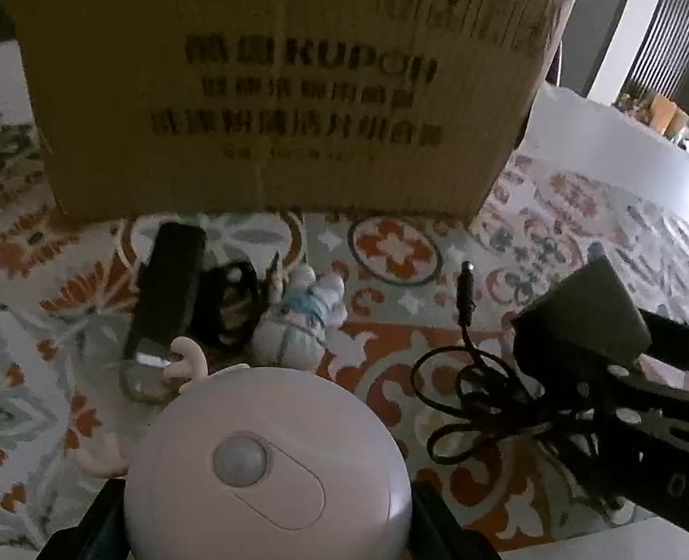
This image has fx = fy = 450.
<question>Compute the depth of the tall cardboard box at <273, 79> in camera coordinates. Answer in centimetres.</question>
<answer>17.0 centimetres</answer>
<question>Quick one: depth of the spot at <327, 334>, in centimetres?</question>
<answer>18.3 centimetres</answer>
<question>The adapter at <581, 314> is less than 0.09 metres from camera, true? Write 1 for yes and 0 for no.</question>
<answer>0</answer>
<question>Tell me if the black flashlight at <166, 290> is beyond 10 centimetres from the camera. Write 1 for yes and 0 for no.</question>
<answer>1</answer>
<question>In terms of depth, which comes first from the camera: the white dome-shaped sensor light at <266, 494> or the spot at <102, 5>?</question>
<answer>the white dome-shaped sensor light at <266, 494></answer>
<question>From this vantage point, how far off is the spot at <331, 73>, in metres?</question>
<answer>0.174 metres</answer>
